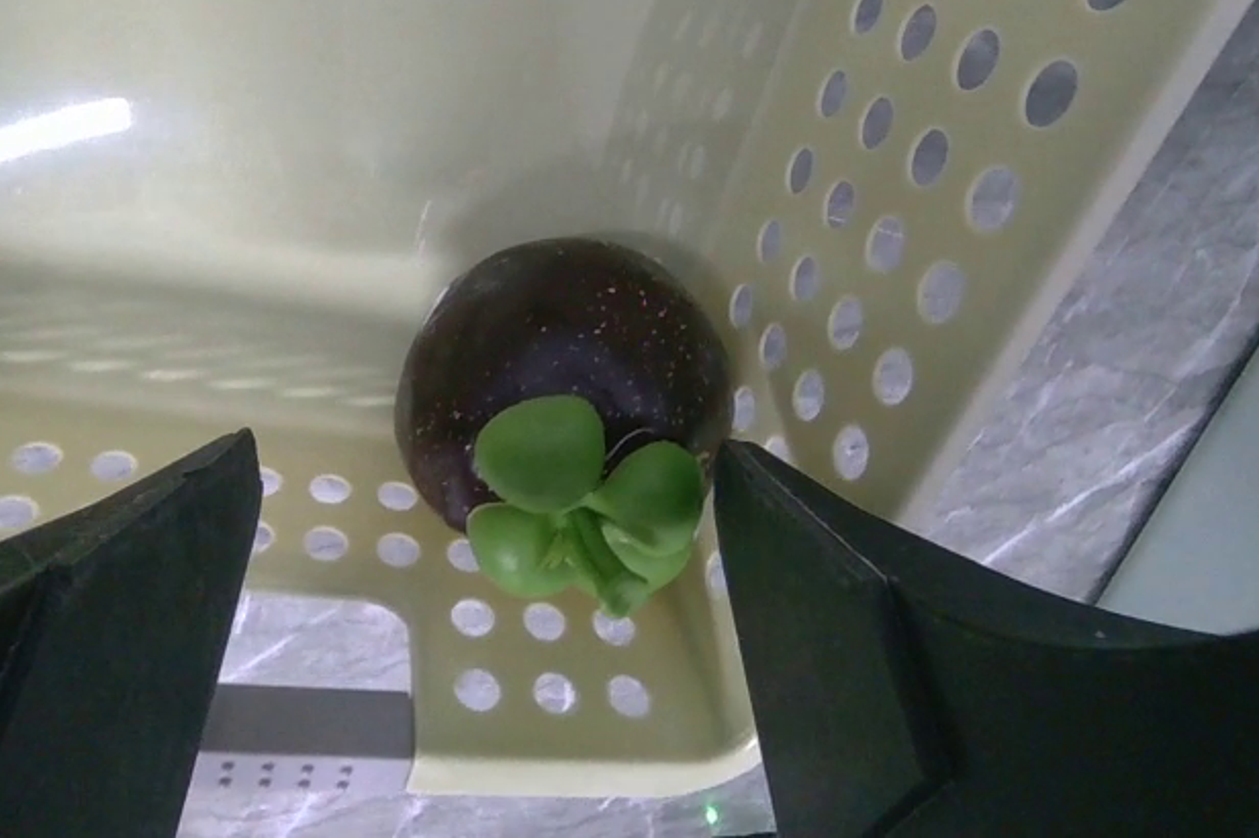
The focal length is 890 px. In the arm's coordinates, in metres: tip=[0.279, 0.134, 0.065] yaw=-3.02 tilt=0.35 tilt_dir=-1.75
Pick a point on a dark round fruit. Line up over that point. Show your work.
Dark round fruit: at (563, 317)
Where the gripper would land: (488, 454)
Error right in the picture ≈ 0.013 m
Error up in the picture ≈ 0.020 m
Picture right, in the arm's axes = (cos(yaw), sin(yaw)) = (cos(-3.02), sin(-3.02)) = (-0.993, -0.121)
Picture up, in the arm's axes = (-sin(yaw), cos(yaw)) = (0.121, -0.993)
Move = error right × picture right + error up × picture up = 0.013 × (-0.993, -0.121) + 0.020 × (0.121, -0.993) = (-0.010, -0.021) m
Goal = tip + move = (0.279, 0.134) + (-0.010, -0.021) = (0.269, 0.113) m
Distance to move = √((-0.010)² + (-0.021)²) = 0.023 m
Already lined up (within 0.02 m)? 0.023 ≥ 0.02, so no
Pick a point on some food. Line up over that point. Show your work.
Food: at (563, 383)
Where the gripper would land: (488, 454)
Error right in the picture ≈ 0.012 m
Error up in the picture ≈ 0.012 m
Picture right, in the arm's axes = (cos(yaw), sin(yaw)) = (cos(-3.02), sin(-3.02)) = (-0.993, -0.121)
Picture up, in the arm's axes = (-sin(yaw), cos(yaw)) = (0.121, -0.993)
Move = error right × picture right + error up × picture up = 0.012 × (-0.993, -0.121) + 0.012 × (0.121, -0.993) = (-0.010, -0.013) m
Goal = tip + move = (0.279, 0.134) + (-0.010, -0.013) = (0.269, 0.121) m
Distance to move = √((-0.010)² + (-0.013)²) = 0.016 m
Already lined up (within 0.02 m)? 0.016 < 0.02, so yes
